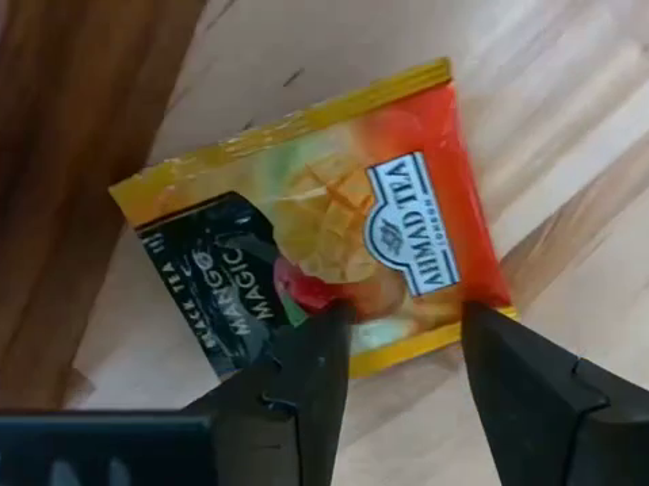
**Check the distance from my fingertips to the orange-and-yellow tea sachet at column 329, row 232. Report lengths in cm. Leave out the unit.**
3.4

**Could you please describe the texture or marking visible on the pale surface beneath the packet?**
The pale surface has a wood-grain pattern with streaks and a few small dark marks.

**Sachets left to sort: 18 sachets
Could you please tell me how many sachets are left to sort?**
There are 18 sachets left to sort.

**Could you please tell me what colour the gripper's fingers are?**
Black

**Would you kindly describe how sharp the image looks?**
The image is somewhat soft and slightly blurry, though the larger printed text is still readable.

